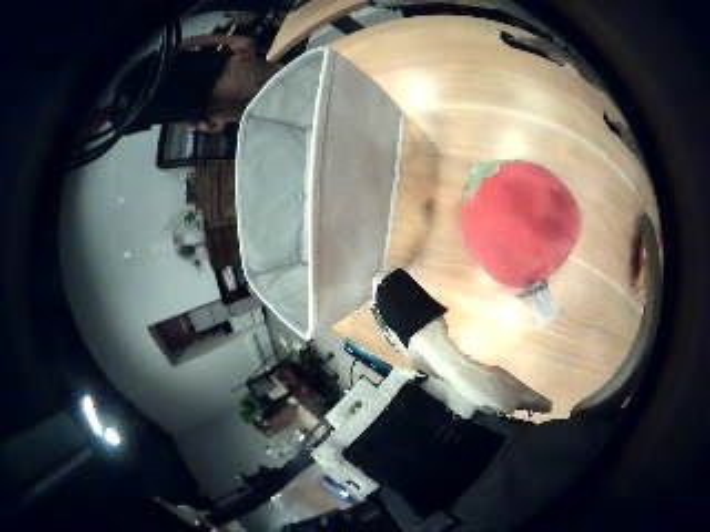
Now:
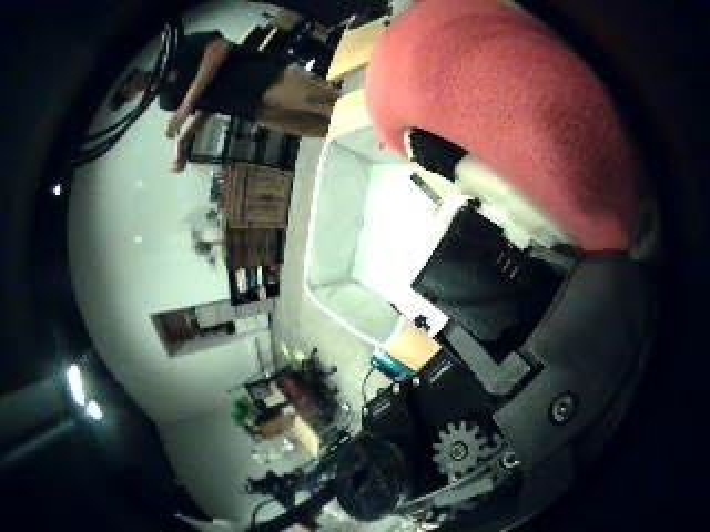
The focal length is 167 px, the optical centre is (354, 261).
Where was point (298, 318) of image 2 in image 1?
hidden
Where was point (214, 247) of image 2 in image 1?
[197, 249]
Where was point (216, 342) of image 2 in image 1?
[215, 343]
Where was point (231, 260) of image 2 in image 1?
[216, 259]
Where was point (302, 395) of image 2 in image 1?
[302, 385]
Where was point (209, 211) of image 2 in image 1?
[187, 214]
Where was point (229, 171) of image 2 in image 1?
[202, 171]
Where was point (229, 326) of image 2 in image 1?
[225, 326]
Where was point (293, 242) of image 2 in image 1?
hidden
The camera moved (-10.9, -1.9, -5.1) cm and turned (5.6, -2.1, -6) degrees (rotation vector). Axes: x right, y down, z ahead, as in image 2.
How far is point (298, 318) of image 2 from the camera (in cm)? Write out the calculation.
Match in image 1: hidden, so can't triangulate
Depth ≈ 232.1 cm
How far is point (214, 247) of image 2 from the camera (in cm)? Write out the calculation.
Match in image 1: (197, 249)
Lens distortion: too large to triangulate
Depth ≈ 176.6 cm
